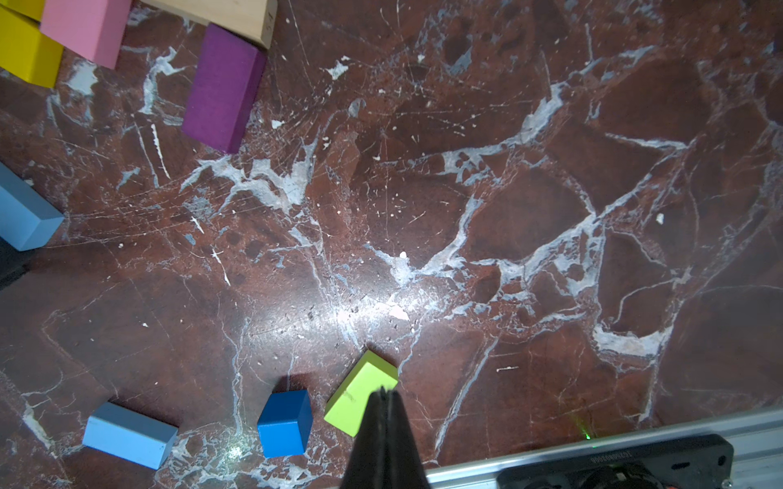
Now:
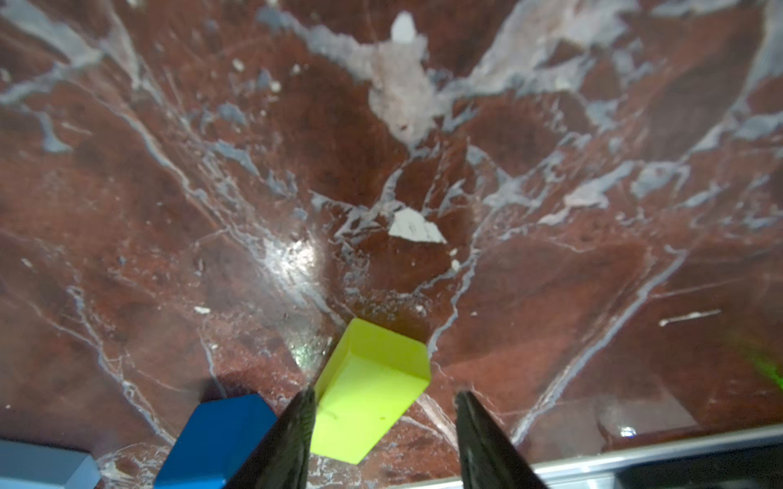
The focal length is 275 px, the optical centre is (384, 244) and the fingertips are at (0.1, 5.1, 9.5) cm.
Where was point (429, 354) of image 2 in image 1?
[398, 375]
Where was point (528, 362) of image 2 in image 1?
[443, 385]
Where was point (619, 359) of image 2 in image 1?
[483, 388]
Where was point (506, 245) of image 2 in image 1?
[432, 325]
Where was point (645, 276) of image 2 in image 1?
[485, 346]
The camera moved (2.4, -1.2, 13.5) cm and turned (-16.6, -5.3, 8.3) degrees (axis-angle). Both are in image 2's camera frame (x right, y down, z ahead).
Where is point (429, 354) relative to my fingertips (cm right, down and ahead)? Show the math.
Same point in image 1: (398, 375)
Lens distortion: small, but non-square pixels can throw off triangulation
Depth ~ 10.5 cm
Right of the camera ~ 1.7 cm
Down from the camera ~ 3.9 cm
From the fingertips = (right, down, depth) - fingertips = (1.7, 3.9, 10.5) - (0.1, 5.1, 9.5) = (1.6, -1.2, 1.0) cm
Between the fingers? maybe
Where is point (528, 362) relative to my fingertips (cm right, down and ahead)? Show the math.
Same point in image 1: (443, 385)
Lens distortion: small, but non-square pixels can throw off triangulation
Depth ~ 10.6 cm
Right of the camera ~ 5.6 cm
Down from the camera ~ 4.3 cm
From the fingertips = (right, down, depth) - fingertips = (5.6, 4.3, 10.6) - (0.1, 5.1, 9.5) = (5.5, -0.8, 1.1) cm
Between the fingers? no
